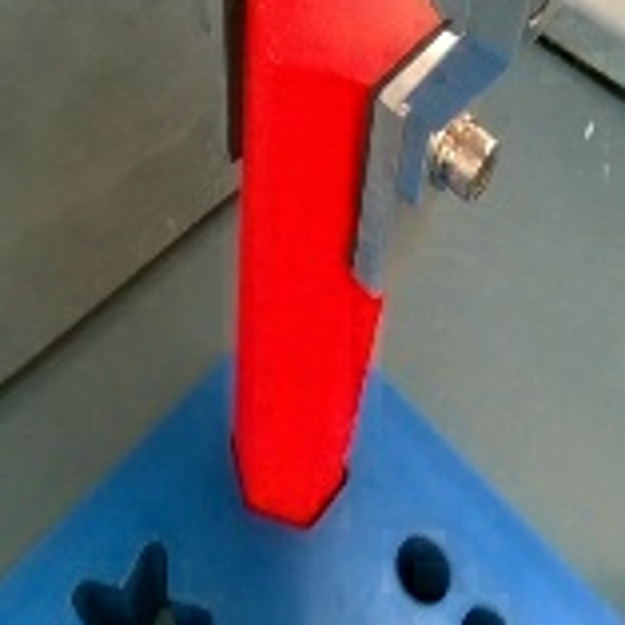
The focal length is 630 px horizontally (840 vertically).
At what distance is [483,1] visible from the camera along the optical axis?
105 mm

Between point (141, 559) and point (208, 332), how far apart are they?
0.12 m

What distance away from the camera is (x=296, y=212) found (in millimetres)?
134

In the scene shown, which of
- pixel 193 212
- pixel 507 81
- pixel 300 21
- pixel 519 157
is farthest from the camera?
pixel 507 81

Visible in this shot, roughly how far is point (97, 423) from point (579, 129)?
341mm

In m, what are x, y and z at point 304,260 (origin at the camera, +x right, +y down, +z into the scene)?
(-0.002, -0.009, 0.142)

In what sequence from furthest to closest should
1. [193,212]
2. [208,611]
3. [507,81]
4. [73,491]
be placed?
1. [507,81]
2. [193,212]
3. [73,491]
4. [208,611]

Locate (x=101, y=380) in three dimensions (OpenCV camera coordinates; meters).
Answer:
(-0.103, 0.025, 0.300)

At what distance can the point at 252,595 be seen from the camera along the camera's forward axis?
0.21 m

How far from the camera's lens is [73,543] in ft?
0.69

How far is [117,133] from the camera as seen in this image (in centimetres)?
32.5

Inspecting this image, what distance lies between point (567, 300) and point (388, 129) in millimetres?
272

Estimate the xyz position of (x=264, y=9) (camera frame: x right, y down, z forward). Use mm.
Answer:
(-10, -45, 123)

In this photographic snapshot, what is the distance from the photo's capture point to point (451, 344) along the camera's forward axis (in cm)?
33.0

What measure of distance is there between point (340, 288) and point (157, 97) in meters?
0.23

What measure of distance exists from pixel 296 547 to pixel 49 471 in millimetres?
127

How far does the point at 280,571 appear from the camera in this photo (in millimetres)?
211

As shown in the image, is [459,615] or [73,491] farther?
[73,491]

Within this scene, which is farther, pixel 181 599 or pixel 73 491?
pixel 73 491

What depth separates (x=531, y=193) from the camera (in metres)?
0.39

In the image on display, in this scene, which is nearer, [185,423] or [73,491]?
[185,423]

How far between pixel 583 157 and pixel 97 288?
1.018ft

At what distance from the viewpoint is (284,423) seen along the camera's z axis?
0.587 ft
